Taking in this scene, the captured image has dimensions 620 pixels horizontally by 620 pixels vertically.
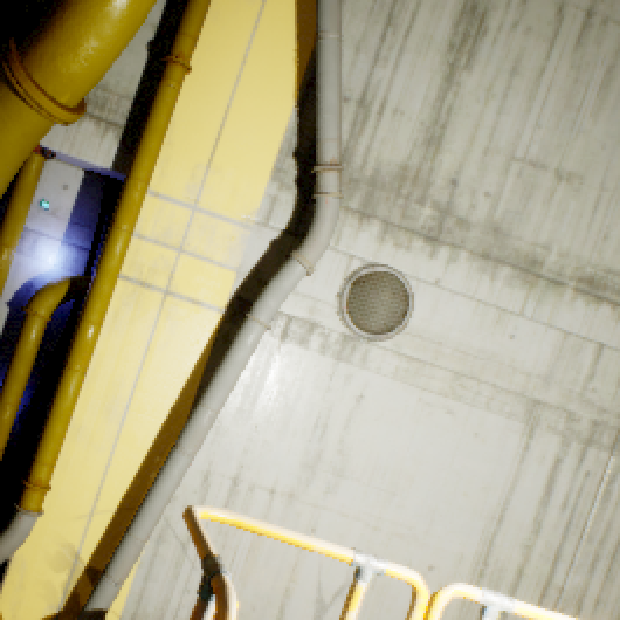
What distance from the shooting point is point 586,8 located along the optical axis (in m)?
9.16

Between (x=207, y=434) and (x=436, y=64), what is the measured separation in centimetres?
466

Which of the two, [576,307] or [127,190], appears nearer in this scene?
[127,190]

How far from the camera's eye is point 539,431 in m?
9.00

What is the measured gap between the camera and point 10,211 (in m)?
7.45

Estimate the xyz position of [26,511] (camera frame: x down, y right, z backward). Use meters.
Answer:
(2.03, -2.83, -7.01)

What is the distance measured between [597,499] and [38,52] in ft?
25.0

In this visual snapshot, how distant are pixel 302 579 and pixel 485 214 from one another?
446cm

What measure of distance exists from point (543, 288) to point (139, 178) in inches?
182

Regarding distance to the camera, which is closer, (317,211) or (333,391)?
(317,211)

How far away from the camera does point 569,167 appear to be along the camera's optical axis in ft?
29.9

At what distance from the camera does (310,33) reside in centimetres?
831

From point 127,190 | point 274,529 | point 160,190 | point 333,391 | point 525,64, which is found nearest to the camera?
point 274,529

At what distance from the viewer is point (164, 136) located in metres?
7.56

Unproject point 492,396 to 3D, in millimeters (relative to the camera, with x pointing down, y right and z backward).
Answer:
(985, 1912, -8856)

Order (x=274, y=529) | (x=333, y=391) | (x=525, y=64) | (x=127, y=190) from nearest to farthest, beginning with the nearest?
1. (x=274, y=529)
2. (x=127, y=190)
3. (x=333, y=391)
4. (x=525, y=64)

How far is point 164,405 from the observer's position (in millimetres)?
7844

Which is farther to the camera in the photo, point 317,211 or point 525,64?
point 525,64

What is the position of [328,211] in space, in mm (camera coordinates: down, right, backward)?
(-955, 122, -7714)

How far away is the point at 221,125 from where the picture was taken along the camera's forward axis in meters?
8.04

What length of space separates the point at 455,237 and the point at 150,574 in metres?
4.93

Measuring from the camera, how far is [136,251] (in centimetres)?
778

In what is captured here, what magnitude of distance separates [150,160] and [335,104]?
189cm
